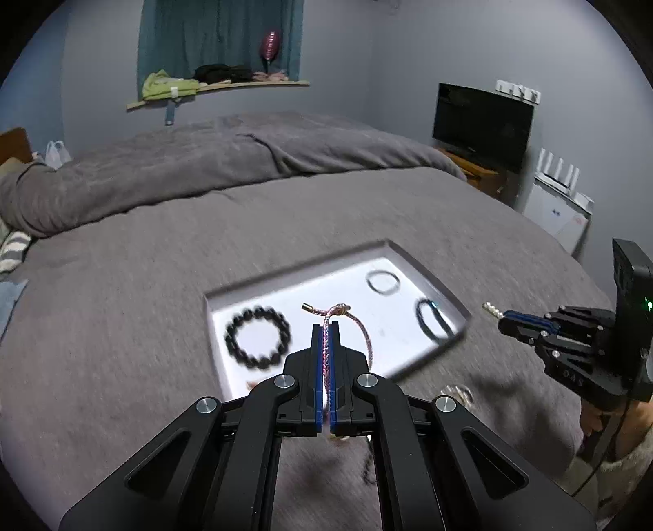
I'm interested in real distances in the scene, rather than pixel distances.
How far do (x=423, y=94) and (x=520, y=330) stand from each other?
2209mm

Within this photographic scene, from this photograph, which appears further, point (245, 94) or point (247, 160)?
point (245, 94)

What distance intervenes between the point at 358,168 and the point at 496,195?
3.663 feet

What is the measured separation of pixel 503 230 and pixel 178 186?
34.04 inches

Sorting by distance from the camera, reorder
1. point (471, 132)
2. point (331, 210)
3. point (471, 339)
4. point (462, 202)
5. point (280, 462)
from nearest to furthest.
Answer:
point (280, 462) < point (471, 339) < point (331, 210) < point (462, 202) < point (471, 132)

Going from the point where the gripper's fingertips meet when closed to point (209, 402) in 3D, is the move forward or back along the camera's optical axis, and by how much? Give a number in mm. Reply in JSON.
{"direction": "back", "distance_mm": 71}

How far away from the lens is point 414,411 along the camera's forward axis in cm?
6.4

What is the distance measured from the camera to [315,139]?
0.717m

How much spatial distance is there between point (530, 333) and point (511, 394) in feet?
0.363

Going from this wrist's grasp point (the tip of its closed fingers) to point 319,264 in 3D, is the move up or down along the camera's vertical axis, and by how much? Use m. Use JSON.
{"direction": "up", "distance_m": 0.042}

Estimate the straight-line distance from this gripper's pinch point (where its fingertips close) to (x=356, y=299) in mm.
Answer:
211

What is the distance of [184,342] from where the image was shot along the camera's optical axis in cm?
26.9

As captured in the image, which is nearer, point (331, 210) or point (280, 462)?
point (280, 462)

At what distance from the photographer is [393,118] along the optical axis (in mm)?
2025

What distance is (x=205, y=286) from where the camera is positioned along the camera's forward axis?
34.5 cm

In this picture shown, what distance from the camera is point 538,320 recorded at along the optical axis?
0.164m

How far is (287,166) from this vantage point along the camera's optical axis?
2.213 ft

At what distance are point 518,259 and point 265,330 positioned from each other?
0.509m

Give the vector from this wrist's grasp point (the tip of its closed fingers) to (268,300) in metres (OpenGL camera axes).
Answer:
(-0.078, -0.007, -0.201)

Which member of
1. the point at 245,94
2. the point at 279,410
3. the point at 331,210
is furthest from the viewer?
the point at 245,94

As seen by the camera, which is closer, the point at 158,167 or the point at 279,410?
the point at 279,410

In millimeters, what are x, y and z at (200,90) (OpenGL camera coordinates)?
(-1018, 1446, -1449)

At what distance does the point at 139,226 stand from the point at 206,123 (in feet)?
2.414

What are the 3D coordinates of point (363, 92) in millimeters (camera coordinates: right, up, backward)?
(379, 1820, -2108)

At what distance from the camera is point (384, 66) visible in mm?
1846

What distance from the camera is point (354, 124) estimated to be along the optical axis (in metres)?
1.131

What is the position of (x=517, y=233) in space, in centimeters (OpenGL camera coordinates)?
(49.6, 9.6, -51.0)
